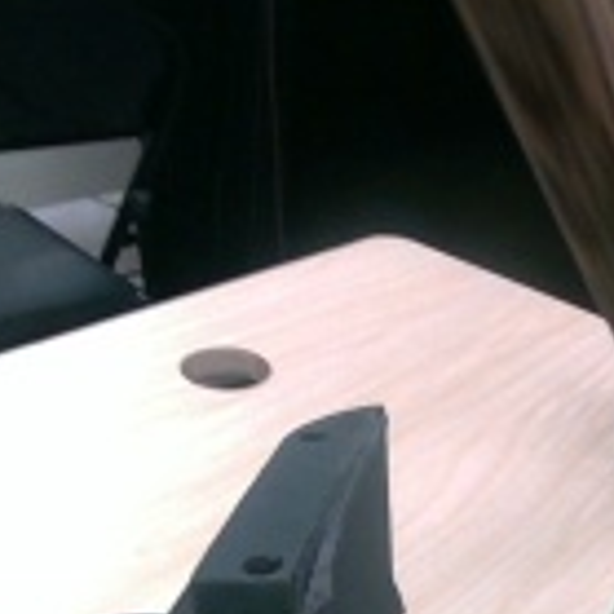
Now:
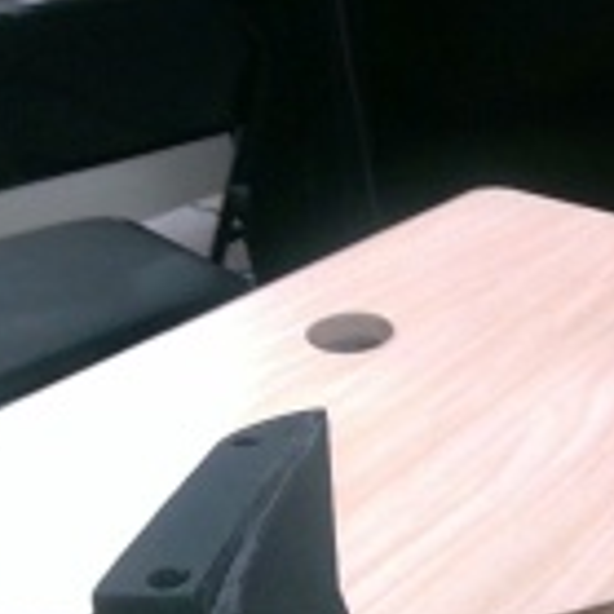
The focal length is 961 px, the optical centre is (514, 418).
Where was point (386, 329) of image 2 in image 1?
[264, 369]
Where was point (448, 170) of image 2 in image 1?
[356, 212]
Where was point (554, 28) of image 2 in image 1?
[479, 85]
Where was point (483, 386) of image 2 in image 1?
hidden
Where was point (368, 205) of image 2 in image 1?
[274, 227]
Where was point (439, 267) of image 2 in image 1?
[327, 312]
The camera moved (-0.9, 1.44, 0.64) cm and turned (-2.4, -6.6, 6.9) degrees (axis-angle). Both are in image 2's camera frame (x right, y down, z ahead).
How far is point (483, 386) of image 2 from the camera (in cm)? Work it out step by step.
In image 1: hidden, so can't triangulate
Estimated depth ≈ 50.0 cm
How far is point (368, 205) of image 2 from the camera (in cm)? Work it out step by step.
In image 1: (274, 227)
Lens distortion: small
Without the rotation = (274, 227) rotated by (2.4, 6.6, -6.9) degrees = (364, 213)
Shift in y = 213 − 205 = 8 px, too small to triangulate
Estimated depth ≈ 170.1 cm
